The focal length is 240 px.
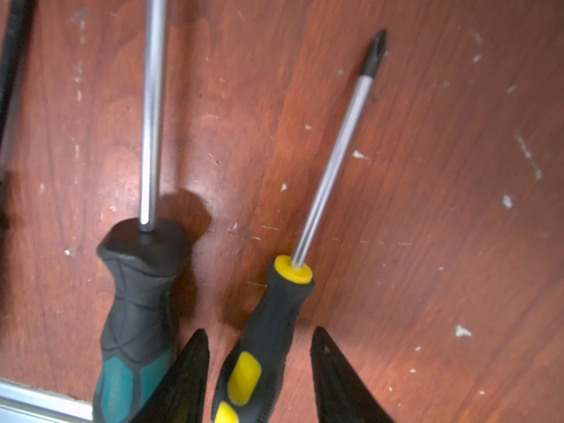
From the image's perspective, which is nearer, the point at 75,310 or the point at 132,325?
the point at 132,325

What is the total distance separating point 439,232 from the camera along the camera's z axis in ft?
0.311

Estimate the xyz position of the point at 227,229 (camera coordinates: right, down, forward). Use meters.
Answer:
(-0.021, 0.007, 0.091)

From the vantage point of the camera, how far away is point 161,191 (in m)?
0.085

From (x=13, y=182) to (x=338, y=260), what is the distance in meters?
0.127

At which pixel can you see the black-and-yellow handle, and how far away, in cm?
[287,293], 8.5 cm

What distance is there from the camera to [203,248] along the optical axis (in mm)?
93

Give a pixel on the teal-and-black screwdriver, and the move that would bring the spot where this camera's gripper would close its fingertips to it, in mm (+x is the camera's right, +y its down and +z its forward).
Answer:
(140, 293), offset (-38, -25, -23)

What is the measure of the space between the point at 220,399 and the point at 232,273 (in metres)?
0.042

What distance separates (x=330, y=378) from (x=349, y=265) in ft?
0.124

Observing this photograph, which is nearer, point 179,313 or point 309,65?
point 309,65

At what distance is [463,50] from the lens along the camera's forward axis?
0.076 metres

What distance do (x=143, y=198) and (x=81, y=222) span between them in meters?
0.037

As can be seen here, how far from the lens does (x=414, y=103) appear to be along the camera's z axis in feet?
0.262

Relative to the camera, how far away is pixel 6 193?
8.2 cm

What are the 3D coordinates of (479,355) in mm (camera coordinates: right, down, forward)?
(89, 61, 115)

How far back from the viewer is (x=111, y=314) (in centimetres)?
7.7

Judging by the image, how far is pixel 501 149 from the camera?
0.282 feet
